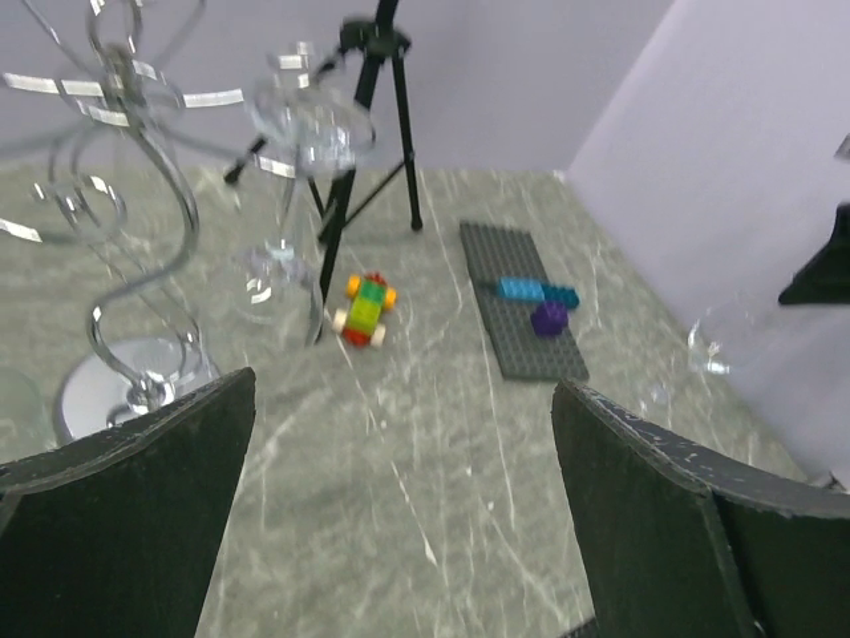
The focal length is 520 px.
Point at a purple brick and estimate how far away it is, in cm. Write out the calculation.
Position in the image: (550, 318)
Opposite edges: (531, 319), (567, 319)
Span in pixels = 567 - 531 = 36 px
Physical span ~ 4.8 cm
Distance = focal length * physical span / span in pixels = 520 * 4.8 / 36 = 69.3 cm
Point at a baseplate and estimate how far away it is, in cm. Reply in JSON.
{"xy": [497, 251], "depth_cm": 80.9}
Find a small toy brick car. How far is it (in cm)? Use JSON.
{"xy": [369, 295], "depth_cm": 61.5}
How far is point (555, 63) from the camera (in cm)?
86.7
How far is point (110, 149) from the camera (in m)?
0.667
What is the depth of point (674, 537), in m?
0.076
